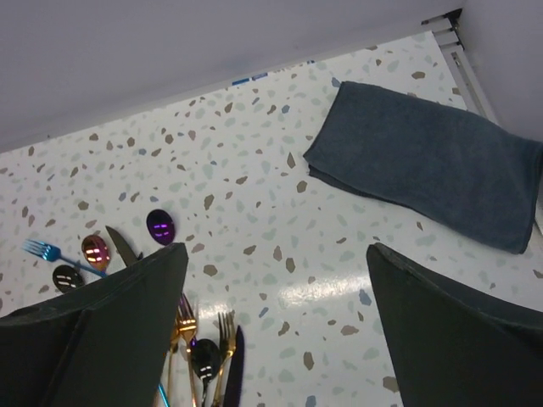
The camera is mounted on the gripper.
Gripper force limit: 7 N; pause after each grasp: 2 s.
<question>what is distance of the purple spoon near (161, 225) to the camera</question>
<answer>478 millimeters</answer>
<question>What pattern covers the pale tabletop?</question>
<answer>Scattered speckles or chips</answer>
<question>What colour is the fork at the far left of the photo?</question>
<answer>Blue</answer>
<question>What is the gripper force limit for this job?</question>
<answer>7 N</answer>
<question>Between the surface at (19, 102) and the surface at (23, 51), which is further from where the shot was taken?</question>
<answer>The surface at (19, 102)</answer>
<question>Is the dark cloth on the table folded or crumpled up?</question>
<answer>Folded and lying flat</answer>
